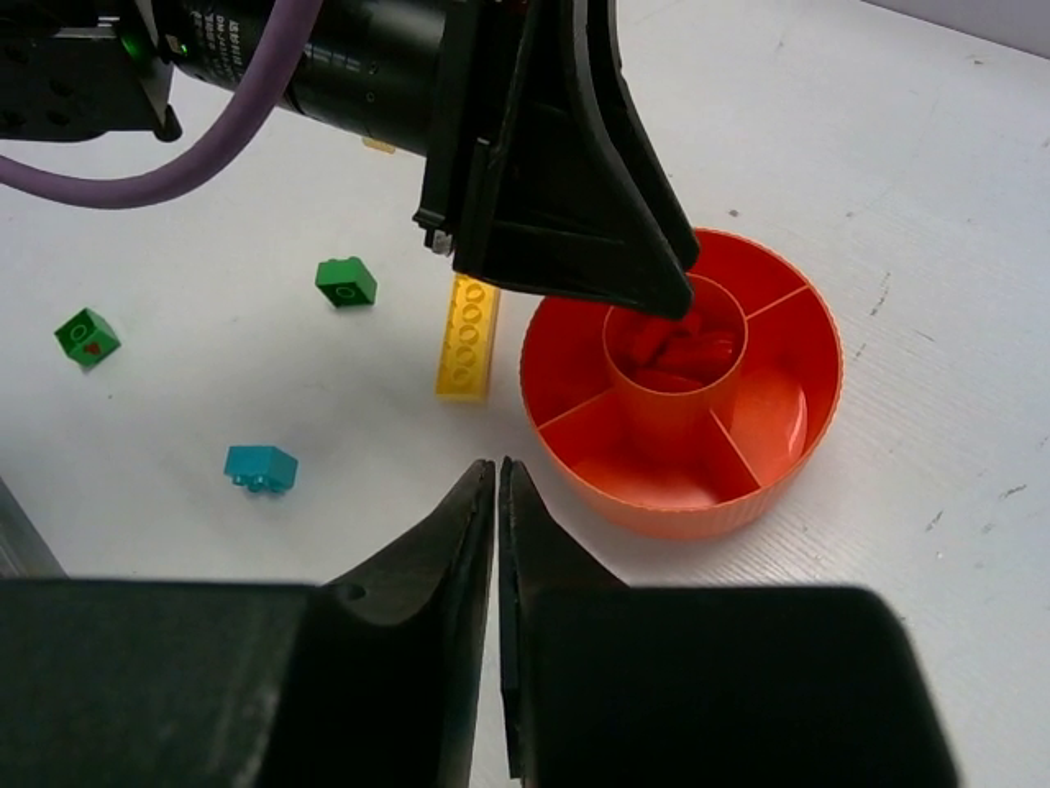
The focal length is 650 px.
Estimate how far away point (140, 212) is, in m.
0.566
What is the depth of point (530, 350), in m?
0.324
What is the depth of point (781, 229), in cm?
42.6
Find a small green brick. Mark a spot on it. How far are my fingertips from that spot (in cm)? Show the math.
Where the fingertips would meet: at (498, 475), depth ≈ 14.9 cm
Small green brick: at (345, 279), depth ≈ 44.6 cm
Forward = object depth - fingertip depth = 44.6 - 14.9 = 29.7 cm
Right of the fingertips ≈ -11.9 cm
Down from the fingertips ≈ -10.2 cm
Total distance = √(forward² + right² + down²) = √(29.7² + (-11.9)² + (-10.2)²) = 33.6 cm
